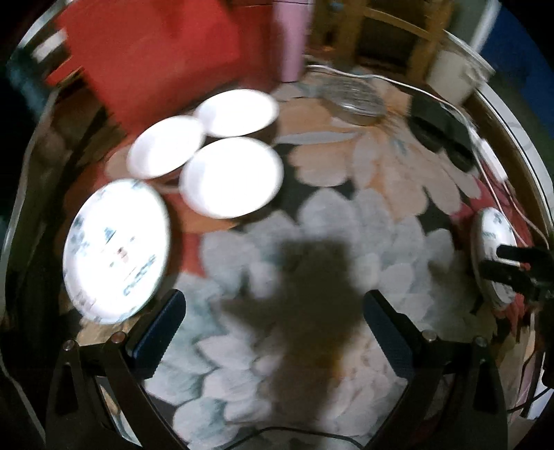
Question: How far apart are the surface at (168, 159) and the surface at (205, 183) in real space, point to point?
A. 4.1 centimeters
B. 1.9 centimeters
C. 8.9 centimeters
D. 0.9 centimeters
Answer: C

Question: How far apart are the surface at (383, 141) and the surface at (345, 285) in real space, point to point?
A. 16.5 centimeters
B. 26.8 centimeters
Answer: B

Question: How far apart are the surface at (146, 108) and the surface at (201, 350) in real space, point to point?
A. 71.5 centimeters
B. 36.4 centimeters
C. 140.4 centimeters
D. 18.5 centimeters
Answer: B

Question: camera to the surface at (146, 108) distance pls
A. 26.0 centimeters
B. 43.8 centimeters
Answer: A

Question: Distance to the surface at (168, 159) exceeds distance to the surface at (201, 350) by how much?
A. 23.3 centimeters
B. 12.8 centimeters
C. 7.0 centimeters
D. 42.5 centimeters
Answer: C

